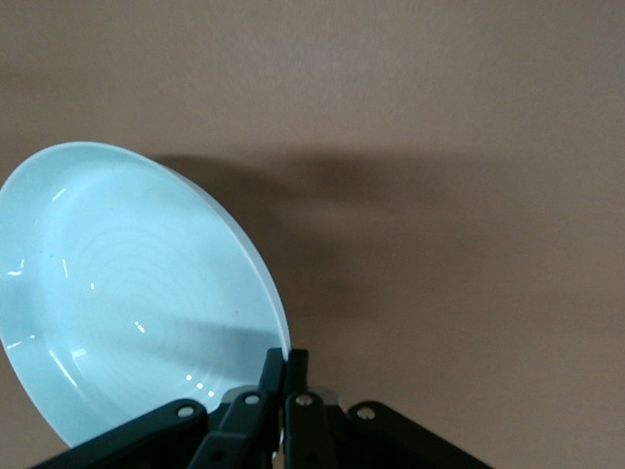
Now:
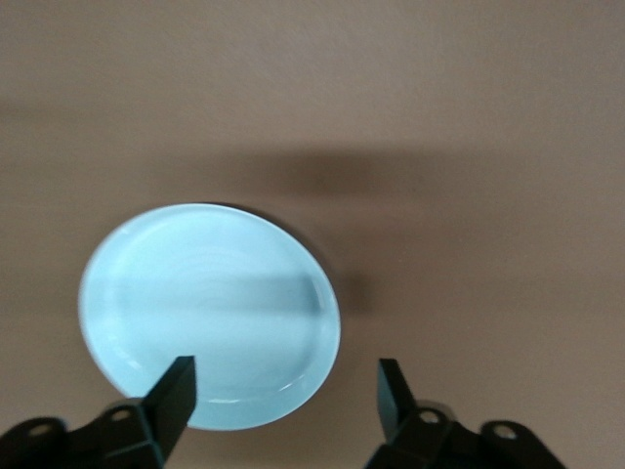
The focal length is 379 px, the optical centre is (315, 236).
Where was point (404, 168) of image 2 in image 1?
[402, 171]
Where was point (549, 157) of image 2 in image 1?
[553, 166]
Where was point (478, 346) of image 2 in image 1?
[471, 361]
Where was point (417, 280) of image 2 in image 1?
[411, 290]
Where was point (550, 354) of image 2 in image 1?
[546, 372]
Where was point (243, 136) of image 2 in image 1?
[234, 129]
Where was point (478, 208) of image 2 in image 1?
[477, 216]
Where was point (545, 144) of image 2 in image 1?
[550, 152]
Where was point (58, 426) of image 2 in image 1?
on the gripper
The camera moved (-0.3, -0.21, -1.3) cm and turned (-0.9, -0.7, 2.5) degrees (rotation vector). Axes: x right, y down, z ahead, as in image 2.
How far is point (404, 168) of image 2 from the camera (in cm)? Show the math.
Match in image 1: (402, 171)
Lens distortion: small
With the camera's turn undone = (402, 171) rotated by (0.9, 0.7, -2.5) degrees = (404, 161)
Parallax in y = 161 - 168 = -7 px, too small to triangulate
Depth ≈ 24.5 cm
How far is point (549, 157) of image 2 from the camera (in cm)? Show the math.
Match in image 1: (553, 166)
Lens distortion: small
With the camera's turn undone = (553, 166) rotated by (0.9, 0.7, -2.5) degrees = (557, 149)
Parallax in x = 557 - 549 = 8 px, too small to triangulate
Depth ≈ 24.0 cm
